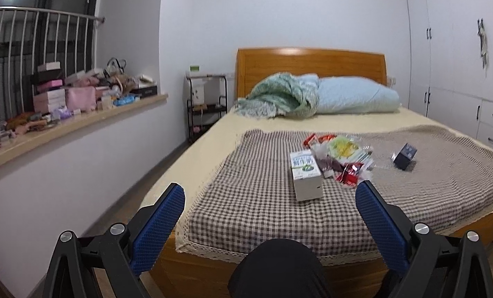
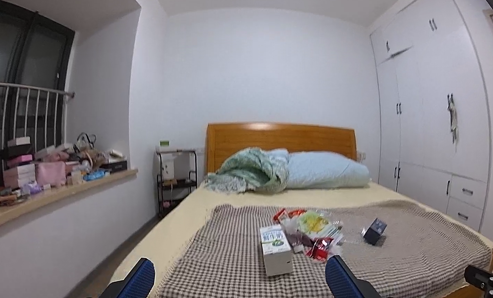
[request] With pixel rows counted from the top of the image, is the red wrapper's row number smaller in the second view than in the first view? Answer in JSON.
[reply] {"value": "no"}
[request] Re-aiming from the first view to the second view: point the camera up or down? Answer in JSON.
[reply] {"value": "up"}
